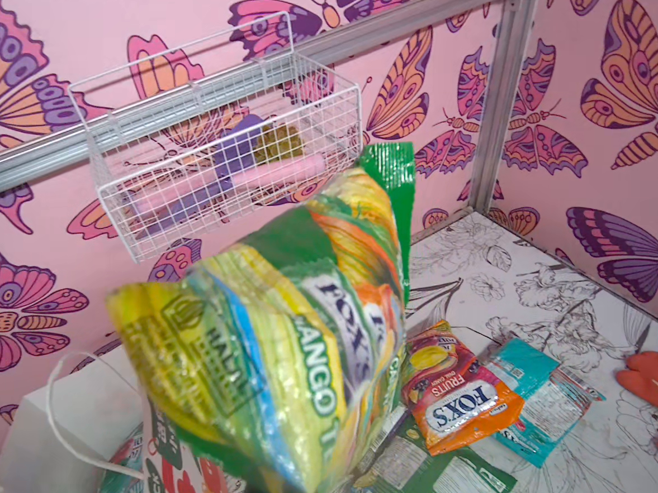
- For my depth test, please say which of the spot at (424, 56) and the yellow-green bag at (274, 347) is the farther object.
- the spot at (424, 56)
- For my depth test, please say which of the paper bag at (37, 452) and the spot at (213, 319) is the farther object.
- the paper bag at (37, 452)
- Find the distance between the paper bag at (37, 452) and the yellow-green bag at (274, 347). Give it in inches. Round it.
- about 15 inches
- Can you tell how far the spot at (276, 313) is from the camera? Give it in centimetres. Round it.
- about 8 centimetres
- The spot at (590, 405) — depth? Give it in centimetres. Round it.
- about 53 centimetres
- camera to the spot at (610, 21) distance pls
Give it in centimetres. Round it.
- about 60 centimetres
